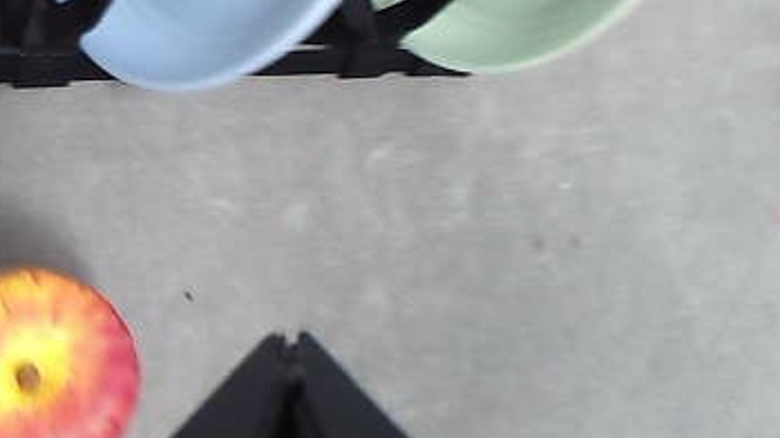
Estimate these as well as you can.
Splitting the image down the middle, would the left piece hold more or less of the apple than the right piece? More
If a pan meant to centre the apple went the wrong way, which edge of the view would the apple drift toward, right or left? Left
